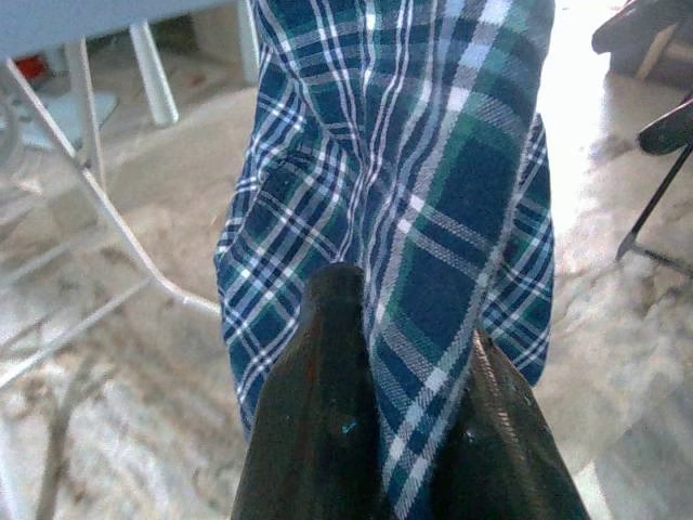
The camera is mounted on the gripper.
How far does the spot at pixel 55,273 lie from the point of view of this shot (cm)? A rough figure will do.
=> Roughly 101 centimeters.
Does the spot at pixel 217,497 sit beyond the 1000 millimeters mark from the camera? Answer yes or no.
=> No.
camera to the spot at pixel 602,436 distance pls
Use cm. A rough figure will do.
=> Around 84 centimeters.
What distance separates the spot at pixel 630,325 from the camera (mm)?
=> It's 1015 millimeters away.
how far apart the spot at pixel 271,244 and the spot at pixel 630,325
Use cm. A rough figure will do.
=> Just about 111 centimeters.
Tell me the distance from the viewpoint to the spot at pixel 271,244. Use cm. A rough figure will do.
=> Maybe 14 centimeters.
